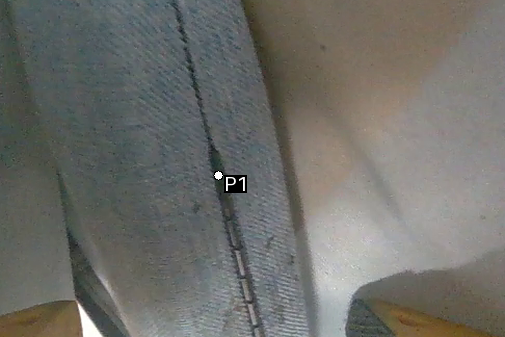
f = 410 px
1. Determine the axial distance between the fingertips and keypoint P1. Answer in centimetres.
0.7cm.
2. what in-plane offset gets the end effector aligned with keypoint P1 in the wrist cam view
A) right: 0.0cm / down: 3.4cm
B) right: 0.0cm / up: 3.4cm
B
